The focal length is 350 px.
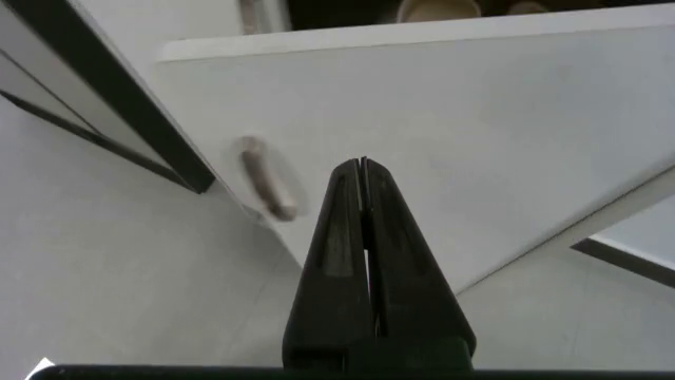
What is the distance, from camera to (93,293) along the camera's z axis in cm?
101.8

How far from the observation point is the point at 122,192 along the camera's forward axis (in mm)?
1139

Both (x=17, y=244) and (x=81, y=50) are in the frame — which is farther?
(x=17, y=244)

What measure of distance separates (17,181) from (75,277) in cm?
48.4

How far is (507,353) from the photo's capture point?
2.693ft

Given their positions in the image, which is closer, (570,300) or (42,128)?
(570,300)

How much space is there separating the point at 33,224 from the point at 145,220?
0.41 metres

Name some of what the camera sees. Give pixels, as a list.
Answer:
- door panel [506,137]

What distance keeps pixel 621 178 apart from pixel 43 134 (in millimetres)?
1680

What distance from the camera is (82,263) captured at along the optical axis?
1059 millimetres

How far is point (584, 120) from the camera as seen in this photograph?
0.22 metres

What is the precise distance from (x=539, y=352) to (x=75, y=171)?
152.0 cm

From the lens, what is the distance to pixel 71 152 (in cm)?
123.5

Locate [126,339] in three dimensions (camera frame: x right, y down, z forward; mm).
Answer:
(-585, 419, 953)

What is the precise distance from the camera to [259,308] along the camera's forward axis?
3.078 ft

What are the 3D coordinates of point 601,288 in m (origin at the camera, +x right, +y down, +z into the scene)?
(0.660, 0.247, 0.846)

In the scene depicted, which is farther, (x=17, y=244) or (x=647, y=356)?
(x=17, y=244)

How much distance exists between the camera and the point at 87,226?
3.630 feet
